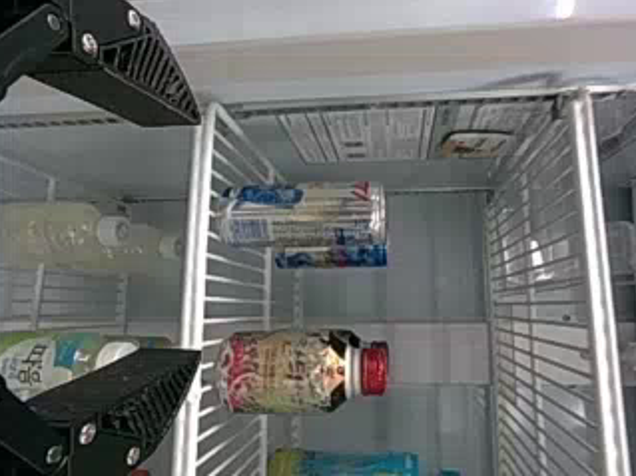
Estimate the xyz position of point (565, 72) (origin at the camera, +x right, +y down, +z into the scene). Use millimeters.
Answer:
(181, -122, 301)

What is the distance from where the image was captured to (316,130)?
16.50 inches

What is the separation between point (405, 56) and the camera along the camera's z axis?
0.29 m

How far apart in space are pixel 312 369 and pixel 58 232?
0.29m

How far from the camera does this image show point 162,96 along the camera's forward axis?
0.489 ft

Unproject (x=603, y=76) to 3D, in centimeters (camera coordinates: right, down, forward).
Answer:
(21.3, -12.1, 30.5)

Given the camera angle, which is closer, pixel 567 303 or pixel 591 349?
pixel 591 349

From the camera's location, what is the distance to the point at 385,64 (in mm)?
304

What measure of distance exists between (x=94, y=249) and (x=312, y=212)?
24.5cm

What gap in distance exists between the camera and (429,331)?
601mm

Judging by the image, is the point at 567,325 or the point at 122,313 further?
the point at 122,313

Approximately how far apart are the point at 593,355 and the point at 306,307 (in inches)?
17.09

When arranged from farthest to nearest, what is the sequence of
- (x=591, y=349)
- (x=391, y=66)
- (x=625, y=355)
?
(x=625, y=355) → (x=391, y=66) → (x=591, y=349)

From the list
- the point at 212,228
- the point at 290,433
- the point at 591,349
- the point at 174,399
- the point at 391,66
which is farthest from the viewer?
the point at 290,433

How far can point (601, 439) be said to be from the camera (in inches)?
10.13

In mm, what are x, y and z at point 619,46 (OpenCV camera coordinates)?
(200, -127, 269)

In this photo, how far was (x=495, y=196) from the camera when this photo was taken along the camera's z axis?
56.3cm

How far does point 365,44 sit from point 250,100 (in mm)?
122

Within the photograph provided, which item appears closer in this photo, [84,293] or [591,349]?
[591,349]

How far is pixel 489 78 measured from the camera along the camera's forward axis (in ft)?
1.03

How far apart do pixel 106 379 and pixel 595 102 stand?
372 mm

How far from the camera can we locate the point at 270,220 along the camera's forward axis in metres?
0.35

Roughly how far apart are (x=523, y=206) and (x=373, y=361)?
0.23 meters
